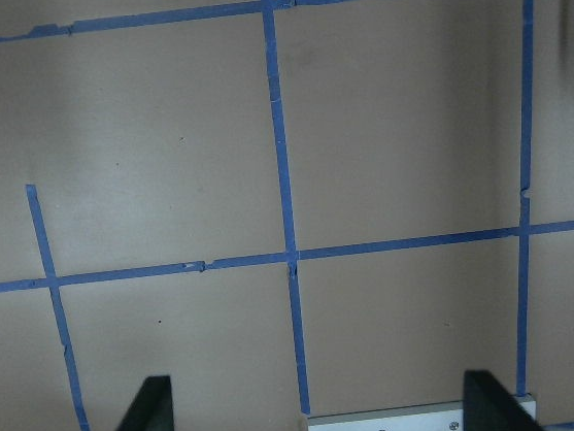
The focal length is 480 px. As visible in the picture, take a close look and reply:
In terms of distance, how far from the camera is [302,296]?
0.500 metres

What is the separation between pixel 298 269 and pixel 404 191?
0.132 m

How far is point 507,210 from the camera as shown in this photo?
485mm

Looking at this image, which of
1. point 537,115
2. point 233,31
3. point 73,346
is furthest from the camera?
point 73,346

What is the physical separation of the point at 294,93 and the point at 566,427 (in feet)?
1.592

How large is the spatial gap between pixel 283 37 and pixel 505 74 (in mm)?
211

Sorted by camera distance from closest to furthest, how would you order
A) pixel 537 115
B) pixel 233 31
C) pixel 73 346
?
pixel 233 31
pixel 537 115
pixel 73 346

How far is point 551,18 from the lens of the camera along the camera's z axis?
0.441 m

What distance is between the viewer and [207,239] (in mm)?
481

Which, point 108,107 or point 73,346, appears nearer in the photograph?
point 108,107

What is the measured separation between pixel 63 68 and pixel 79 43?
0.091ft

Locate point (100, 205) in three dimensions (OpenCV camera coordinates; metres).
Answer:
(-0.183, -0.010, 0.469)

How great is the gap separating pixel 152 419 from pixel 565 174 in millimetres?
481

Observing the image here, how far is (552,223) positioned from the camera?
490 millimetres

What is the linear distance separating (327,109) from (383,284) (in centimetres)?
18.8

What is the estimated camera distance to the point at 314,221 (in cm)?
48.1

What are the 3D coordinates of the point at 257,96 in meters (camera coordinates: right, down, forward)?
(-0.028, -0.112, 0.448)

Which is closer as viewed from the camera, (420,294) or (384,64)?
(384,64)

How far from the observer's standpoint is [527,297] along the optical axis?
1.671ft

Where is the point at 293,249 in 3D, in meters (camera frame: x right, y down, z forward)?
(0.006, 0.034, 0.487)

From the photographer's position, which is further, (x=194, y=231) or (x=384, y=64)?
(x=194, y=231)

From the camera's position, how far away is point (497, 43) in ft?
1.459

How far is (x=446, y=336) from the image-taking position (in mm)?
517
